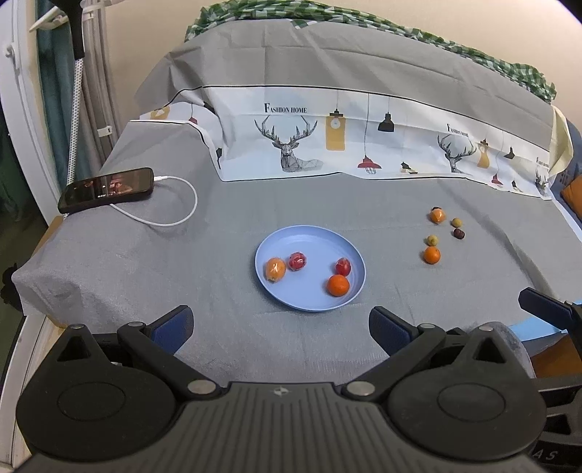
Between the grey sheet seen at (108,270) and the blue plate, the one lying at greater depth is the blue plate.
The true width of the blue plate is 20 cm.
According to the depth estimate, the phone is 36 cm from the camera.
